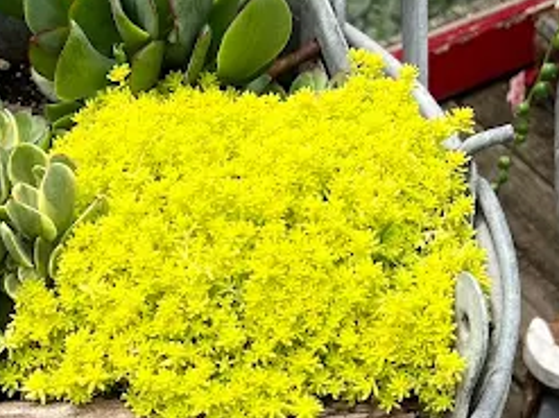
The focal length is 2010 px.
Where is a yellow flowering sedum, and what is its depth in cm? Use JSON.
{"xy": [254, 258], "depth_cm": 80.9}
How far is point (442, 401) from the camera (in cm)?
80.7
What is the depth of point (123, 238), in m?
0.817
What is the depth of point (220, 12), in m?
0.879
